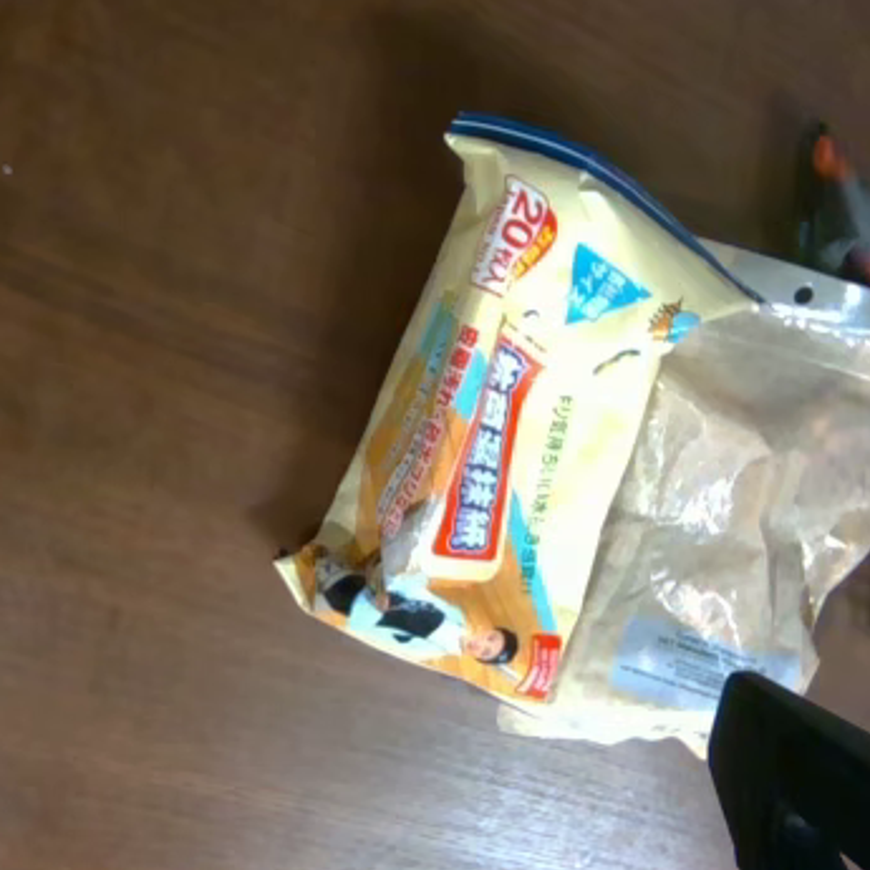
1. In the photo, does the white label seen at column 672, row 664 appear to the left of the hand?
No
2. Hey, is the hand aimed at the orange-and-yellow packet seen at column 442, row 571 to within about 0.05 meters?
No
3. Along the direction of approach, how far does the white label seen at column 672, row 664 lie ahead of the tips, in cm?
20.1 centimeters
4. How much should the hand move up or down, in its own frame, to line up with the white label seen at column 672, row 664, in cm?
Down: 17.1 centimeters
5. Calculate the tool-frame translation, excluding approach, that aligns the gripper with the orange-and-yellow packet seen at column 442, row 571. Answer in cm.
Right: 4.5 centimeters; down: 10.3 centimeters
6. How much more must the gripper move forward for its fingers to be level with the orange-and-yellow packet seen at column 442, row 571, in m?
0.175 meters
